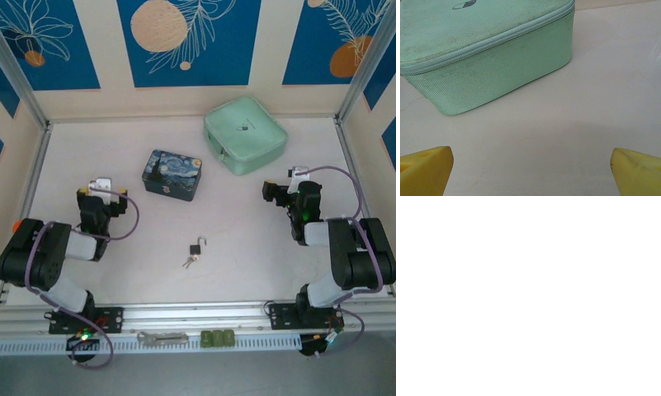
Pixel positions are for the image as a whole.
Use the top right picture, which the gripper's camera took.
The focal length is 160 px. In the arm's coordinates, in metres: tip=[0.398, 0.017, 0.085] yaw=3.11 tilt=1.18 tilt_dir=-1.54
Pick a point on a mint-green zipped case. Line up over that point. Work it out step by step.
Mint-green zipped case: pixel (481, 53)
Going straight down, the gripper lands at: (541, 183)
Gap right in the image ≈ -0.051 m
Gap up in the image ≈ 0.106 m
Image right, in the arm's axes = (cos(yaw), sin(yaw)) = (cos(3.11), sin(3.11)) = (-1.000, 0.032)
Image up, in the arm's axes = (-sin(yaw), cos(yaw)) = (-0.032, -1.000)
Move = gap right × image right + gap up × image up = -0.051 × (-1.000, 0.032) + 0.106 × (-0.032, -1.000) = (0.048, -0.108) m
New position = tip + move = (0.398, 0.017) + (0.048, -0.108) = (0.446, -0.091) m
Length of the move = √(0.048² + (-0.108)²) = 0.118 m
Lined up before moving (within 0.02 m)? 0.118 ≥ 0.02, so no
